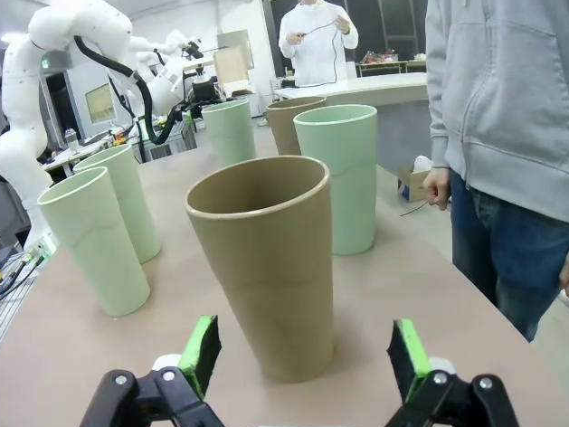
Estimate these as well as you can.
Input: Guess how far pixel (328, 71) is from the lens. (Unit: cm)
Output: Approximately 200.8 centimetres
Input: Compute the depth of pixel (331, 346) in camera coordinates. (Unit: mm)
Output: Approximately 236 millimetres
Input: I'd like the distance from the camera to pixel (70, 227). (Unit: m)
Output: Approximately 0.273 metres
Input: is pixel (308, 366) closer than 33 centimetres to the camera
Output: Yes
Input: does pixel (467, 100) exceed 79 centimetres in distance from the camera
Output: No
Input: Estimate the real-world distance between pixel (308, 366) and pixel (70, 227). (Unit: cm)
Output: Approximately 25.6 centimetres
